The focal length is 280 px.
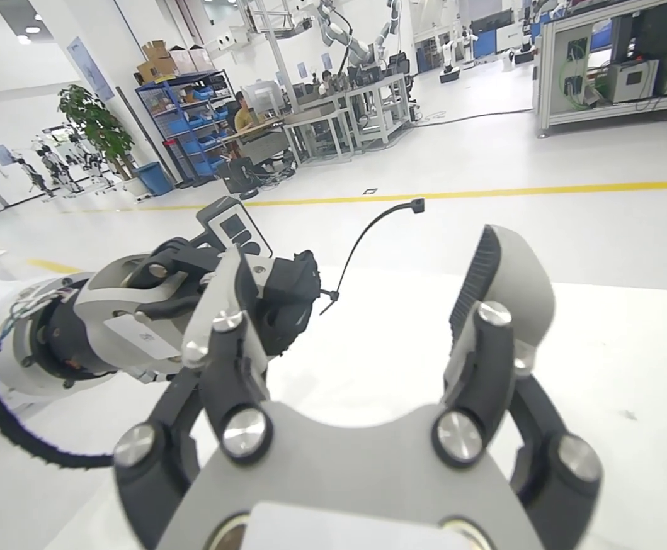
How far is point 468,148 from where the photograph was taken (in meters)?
2.700

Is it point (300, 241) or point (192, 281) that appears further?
point (300, 241)

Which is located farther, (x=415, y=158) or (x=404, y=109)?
(x=404, y=109)

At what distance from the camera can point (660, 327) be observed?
309 millimetres

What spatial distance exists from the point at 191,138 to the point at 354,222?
373.5cm

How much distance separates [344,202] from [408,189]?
60.4 centimetres

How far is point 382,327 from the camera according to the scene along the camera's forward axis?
0.447 m

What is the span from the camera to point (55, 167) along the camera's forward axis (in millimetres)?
5322

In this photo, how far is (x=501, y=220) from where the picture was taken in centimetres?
164.3

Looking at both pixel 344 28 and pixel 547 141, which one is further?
pixel 344 28

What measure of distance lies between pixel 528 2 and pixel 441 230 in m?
5.363

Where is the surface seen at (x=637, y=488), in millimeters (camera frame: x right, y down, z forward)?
(245, 169, 231)

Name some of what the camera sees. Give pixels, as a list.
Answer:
- black zip tie [362, 238]

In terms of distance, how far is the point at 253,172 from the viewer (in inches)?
147.96

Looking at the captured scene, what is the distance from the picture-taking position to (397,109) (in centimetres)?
370.2

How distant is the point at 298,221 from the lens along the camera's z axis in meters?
2.593

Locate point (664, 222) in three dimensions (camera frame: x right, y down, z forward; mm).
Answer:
(1618, -254, 1220)

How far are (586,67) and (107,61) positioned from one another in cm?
567.8
